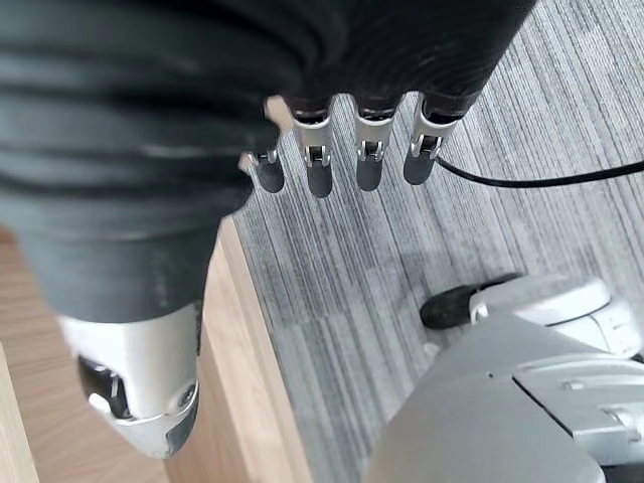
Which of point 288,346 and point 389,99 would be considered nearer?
point 389,99

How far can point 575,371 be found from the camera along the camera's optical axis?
0.116 metres

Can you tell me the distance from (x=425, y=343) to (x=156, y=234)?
61.3 cm

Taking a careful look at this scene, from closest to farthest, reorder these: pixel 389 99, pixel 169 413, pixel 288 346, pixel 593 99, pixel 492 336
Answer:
pixel 169 413, pixel 389 99, pixel 492 336, pixel 593 99, pixel 288 346

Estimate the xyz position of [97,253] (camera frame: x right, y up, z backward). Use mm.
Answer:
(-28, 0, -42)

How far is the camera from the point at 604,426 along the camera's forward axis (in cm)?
8.4

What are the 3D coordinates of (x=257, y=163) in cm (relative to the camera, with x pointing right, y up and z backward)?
(-2.1, 4.0, -13.6)

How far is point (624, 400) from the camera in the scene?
0.301ft

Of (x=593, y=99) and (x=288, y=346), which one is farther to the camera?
(x=288, y=346)

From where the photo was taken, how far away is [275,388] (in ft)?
2.194

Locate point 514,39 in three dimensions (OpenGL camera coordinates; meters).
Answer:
(0.351, 0.362, -0.526)

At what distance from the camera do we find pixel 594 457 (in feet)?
0.259

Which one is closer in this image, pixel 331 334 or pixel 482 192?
pixel 482 192

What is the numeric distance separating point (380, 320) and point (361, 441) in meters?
0.247

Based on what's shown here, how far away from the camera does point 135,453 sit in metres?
0.651

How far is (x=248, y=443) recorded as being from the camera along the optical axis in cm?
65.1

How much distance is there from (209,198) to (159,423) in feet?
0.144

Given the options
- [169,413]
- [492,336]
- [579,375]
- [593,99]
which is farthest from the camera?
[593,99]

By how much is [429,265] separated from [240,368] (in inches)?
16.85

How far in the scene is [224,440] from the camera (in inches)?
26.44

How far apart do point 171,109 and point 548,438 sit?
115 millimetres

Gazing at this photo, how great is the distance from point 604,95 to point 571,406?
612 mm

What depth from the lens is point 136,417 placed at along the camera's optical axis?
0.183 ft
